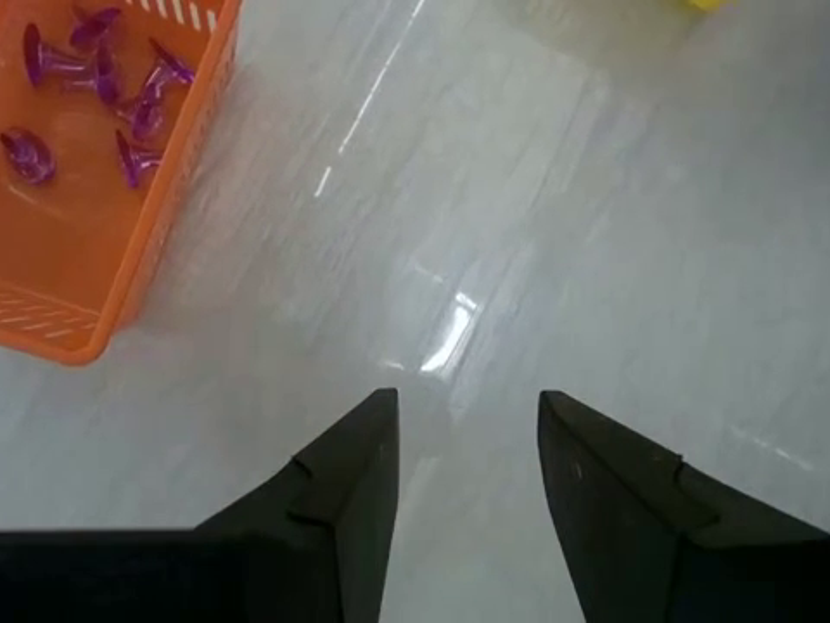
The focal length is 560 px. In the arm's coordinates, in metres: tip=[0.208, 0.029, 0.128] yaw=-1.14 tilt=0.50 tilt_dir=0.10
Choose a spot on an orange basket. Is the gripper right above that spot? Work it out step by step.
Orange basket: at (12, 262)
Spot straight below the gripper: (390, 399)
Error right in the image ≈ -0.149 m
Error up in the image ≈ 0.053 m
Image right, in the arm's axes = (cos(yaw), sin(yaw)) = (cos(-1.14), sin(-1.14)) = (0.418, -0.909)
Image up, in the arm's axes = (-sin(yaw), cos(yaw)) = (0.909, 0.418)
Move = error right · image right + error up · image up = -0.149 · (0.418, -0.909) + 0.053 · (0.909, 0.418) = (-0.014, 0.158) m
Target = tip + move = (0.208, 0.029) + (-0.014, 0.158) = (0.194, 0.187) m
Distance to move = √((-0.014)² + 0.158²) = 0.159 m
Lined up (within 0.02 m)? 0.159 ≥ 0.02, so no
